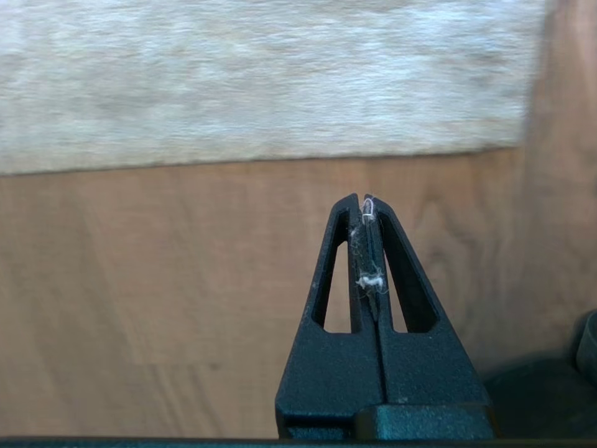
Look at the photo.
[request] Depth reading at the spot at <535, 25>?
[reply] 349 millimetres.
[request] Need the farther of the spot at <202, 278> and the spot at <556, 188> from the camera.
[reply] The spot at <202, 278>.
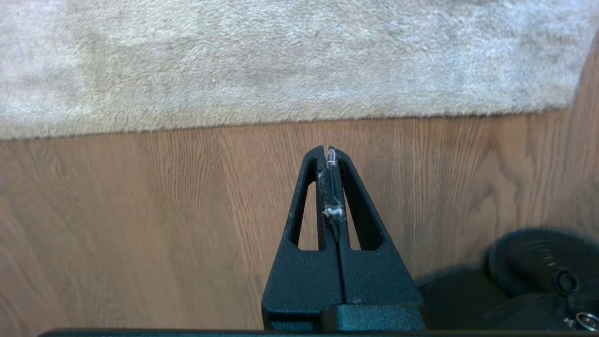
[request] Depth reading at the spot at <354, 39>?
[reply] 380 millimetres.
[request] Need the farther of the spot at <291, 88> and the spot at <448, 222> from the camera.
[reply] The spot at <448, 222>.
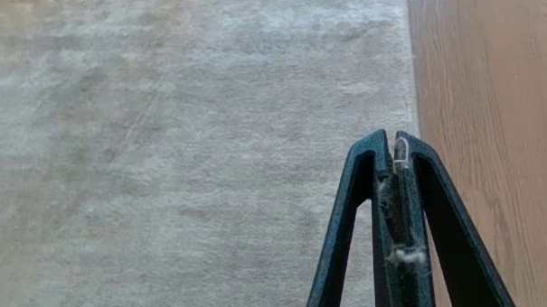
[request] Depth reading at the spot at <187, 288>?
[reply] 803 millimetres.
